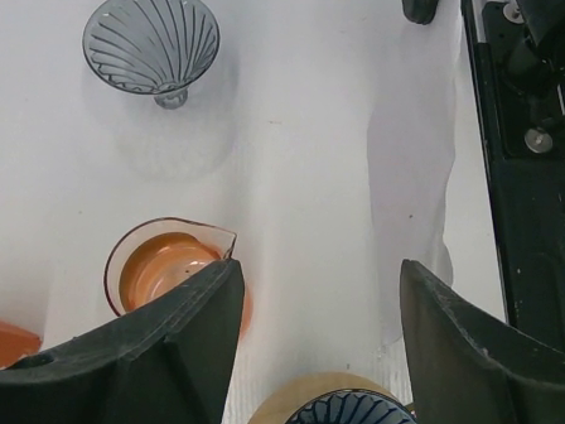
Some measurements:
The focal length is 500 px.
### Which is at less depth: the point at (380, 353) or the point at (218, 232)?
Pretty sure it's the point at (218, 232).

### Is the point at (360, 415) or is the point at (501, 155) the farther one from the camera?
I think the point at (501, 155).

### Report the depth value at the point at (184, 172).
The point at (184, 172) sits about 468 mm away.

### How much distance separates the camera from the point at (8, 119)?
About 485 mm.

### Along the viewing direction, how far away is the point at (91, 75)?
Around 504 mm.

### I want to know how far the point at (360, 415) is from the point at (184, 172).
Roughly 277 mm in a straight line.

